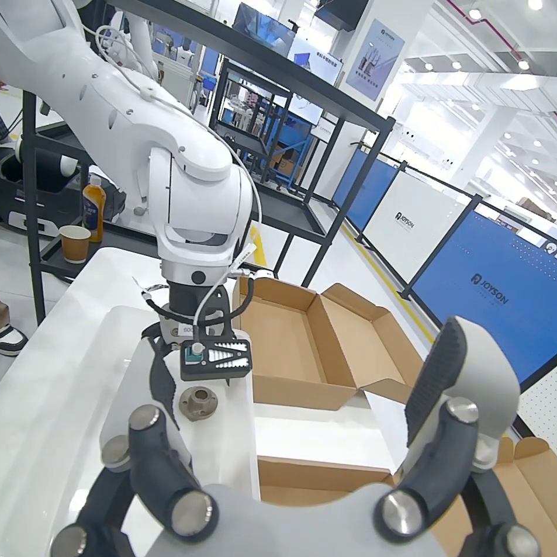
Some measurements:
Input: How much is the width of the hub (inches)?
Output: 1.8 in
